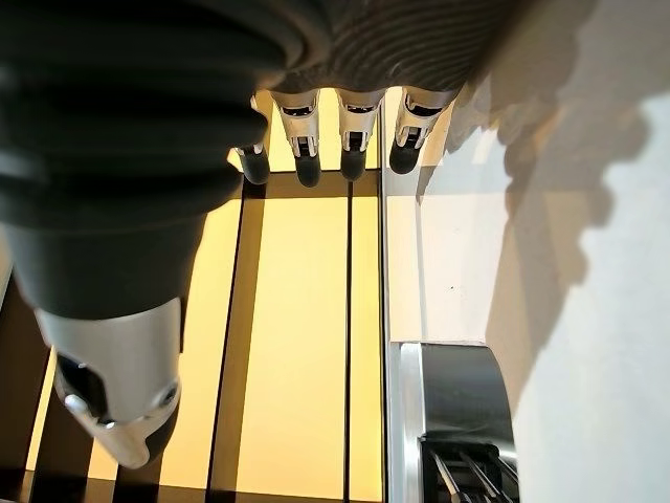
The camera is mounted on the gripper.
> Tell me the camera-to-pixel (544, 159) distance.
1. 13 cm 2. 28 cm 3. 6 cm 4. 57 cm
3
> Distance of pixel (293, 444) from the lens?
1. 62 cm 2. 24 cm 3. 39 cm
1
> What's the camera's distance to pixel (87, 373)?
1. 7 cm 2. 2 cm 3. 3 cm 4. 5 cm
1
